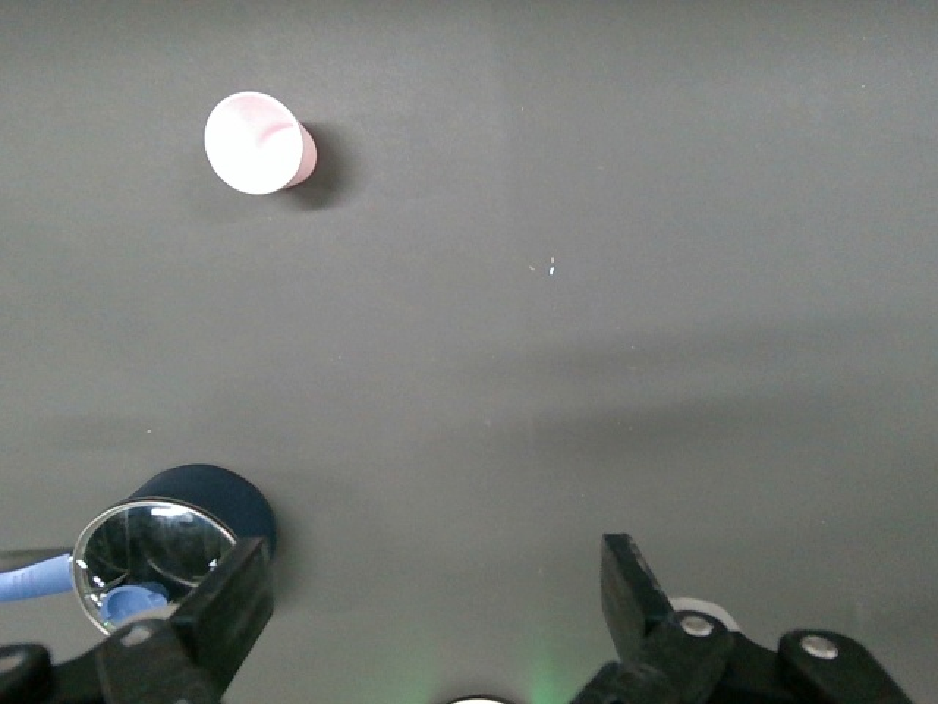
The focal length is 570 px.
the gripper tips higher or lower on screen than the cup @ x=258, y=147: Lower.
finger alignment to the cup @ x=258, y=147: Left 168 mm, up 209 mm.
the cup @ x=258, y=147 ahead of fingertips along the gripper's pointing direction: 323 mm.
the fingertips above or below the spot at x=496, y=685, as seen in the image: Above.
